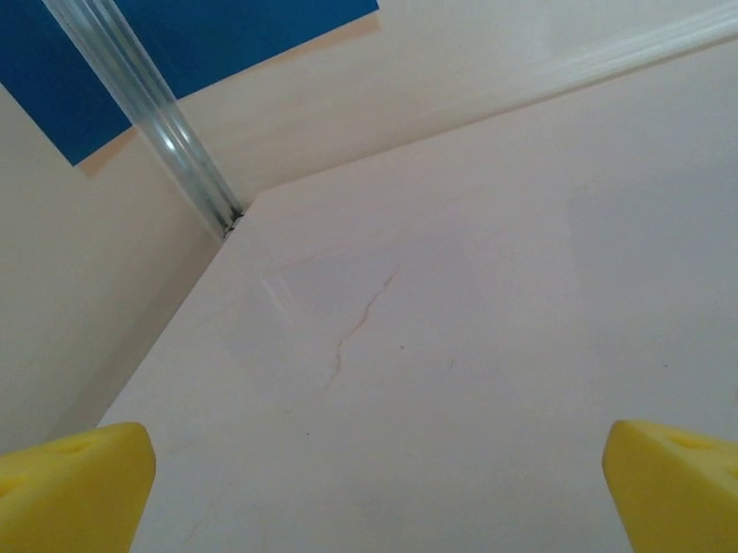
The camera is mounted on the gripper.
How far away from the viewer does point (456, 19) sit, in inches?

Around 16 in

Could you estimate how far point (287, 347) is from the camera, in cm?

Around 29 cm

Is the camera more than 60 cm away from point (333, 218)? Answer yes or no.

No

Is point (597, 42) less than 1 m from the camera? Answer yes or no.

Yes

